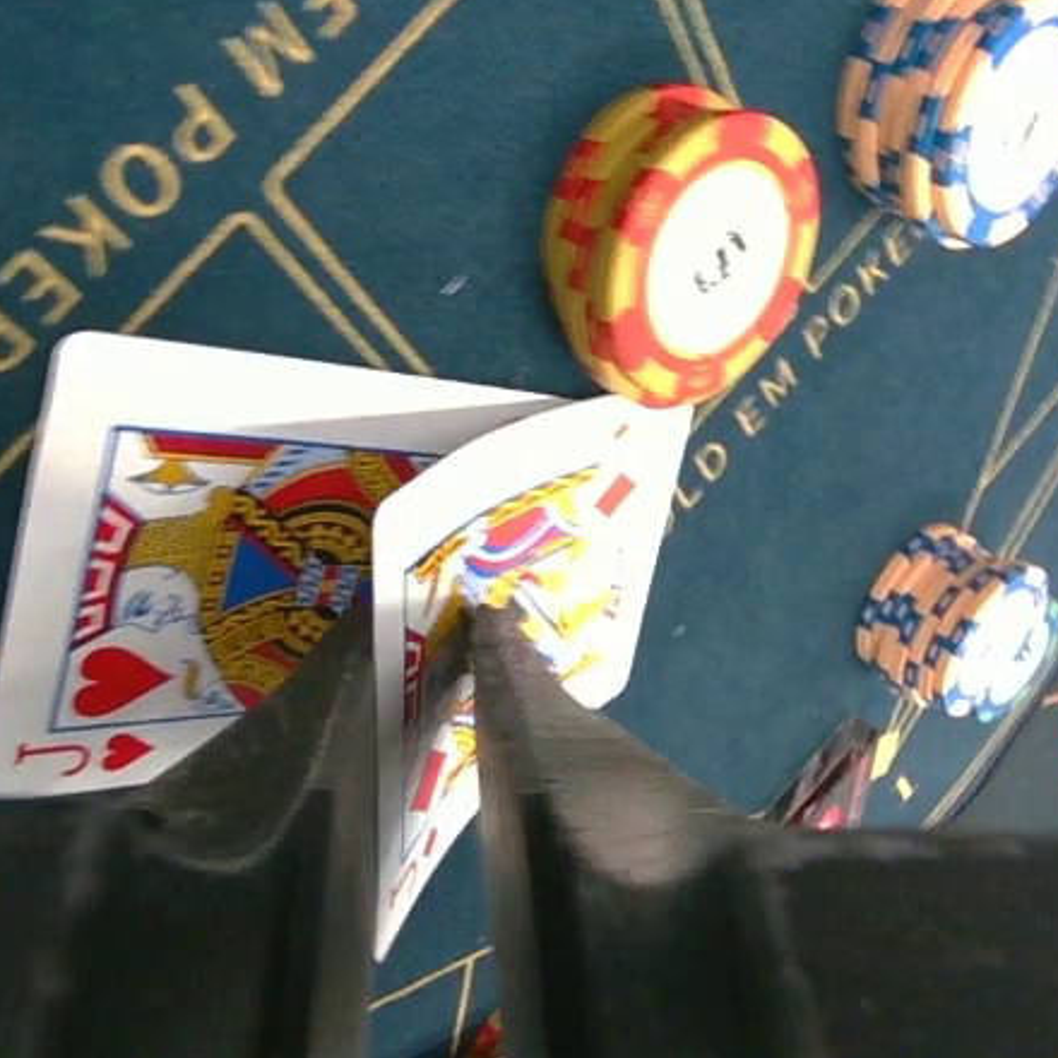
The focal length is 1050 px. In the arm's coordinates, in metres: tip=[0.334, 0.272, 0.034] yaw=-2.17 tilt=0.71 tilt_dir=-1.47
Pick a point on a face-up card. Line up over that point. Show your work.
Face-up card: at (224, 458)
Going straight down, the gripper lands at: (424, 687)
Offset right in the image ≈ -0.022 m
Offset up in the image ≈ 0.036 m
Image right, in the arm's axes = (cos(yaw), sin(yaw)) = (cos(-2.17), sin(-2.17)) = (-0.564, -0.826)
Image up, in the arm's axes = (-sin(yaw), cos(yaw)) = (0.826, -0.564)
Move = offset right · image right + offset up · image up = -0.022 · (-0.564, -0.826) + 0.036 · (0.826, -0.564) = (0.042, -0.002) m
New position = tip + move = (0.334, 0.272) + (0.042, -0.002) = (0.376, 0.270) m
Distance to move = √(0.042² + (-0.002)²) = 0.042 m
Lined up to begin with (within 0.02 m)? 0.042 ≥ 0.02, so no
